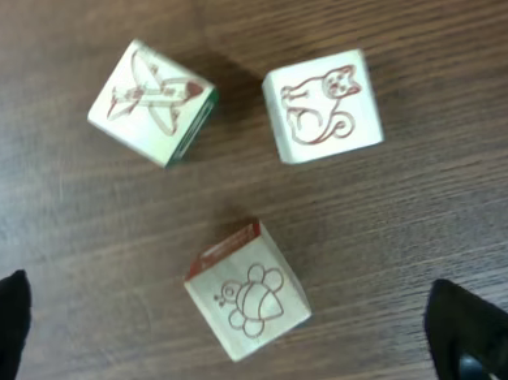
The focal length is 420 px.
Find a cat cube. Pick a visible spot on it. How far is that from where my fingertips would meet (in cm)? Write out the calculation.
Where the fingertips would meet: at (226, 299), depth ≈ 9.5 cm
Cat cube: at (317, 91), depth ≈ 13.2 cm
Forward = object depth - fingertip depth = 13.2 - 9.5 = 3.7 cm
Right of the fingertips ≈ 2.8 cm
Down from the fingertips ≈ -5.1 cm
Total distance = sqrt(forward^2 + right^2 + down^2) = sqrt(3.7^2 + 2.8^2 + (-5.1)^2) = 6.9 cm
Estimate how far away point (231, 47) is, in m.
0.164
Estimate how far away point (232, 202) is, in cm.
16.3
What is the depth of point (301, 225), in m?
0.163
